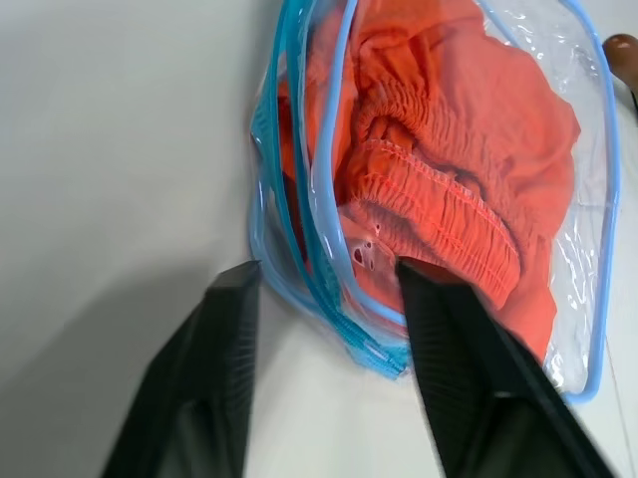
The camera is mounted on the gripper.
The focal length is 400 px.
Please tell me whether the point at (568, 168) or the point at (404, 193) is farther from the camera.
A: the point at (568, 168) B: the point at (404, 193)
A: the point at (568, 168)
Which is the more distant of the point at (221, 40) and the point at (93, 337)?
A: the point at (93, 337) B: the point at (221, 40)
B: the point at (221, 40)
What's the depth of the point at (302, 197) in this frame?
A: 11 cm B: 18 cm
A: 11 cm
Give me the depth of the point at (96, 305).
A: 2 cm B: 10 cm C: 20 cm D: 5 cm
B: 10 cm
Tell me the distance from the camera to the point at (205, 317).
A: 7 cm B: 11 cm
A: 7 cm
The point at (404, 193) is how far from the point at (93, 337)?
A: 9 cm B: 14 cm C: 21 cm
A: 9 cm
